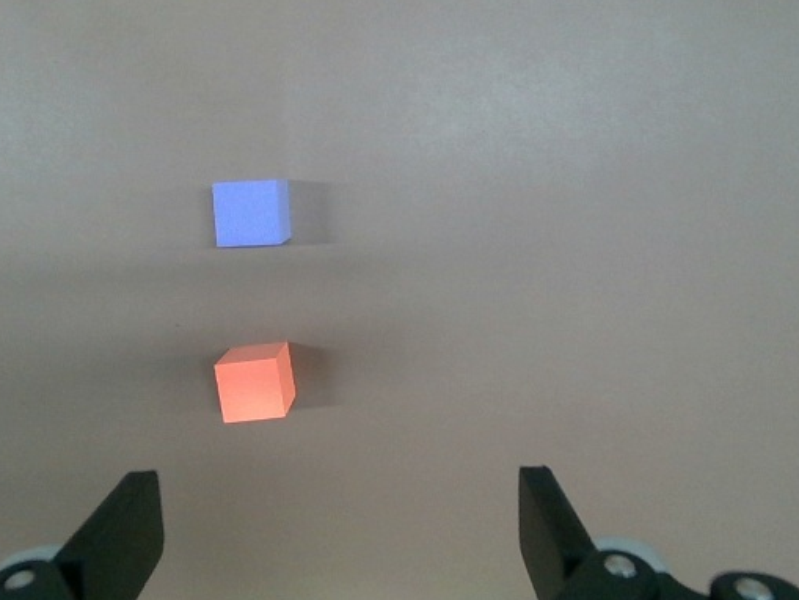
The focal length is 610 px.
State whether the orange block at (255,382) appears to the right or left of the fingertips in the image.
left
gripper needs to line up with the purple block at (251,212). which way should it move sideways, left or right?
left
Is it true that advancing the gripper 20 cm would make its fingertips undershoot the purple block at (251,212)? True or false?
true
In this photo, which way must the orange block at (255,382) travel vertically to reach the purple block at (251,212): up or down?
up
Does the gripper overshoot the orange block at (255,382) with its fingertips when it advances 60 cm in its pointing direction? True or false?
true
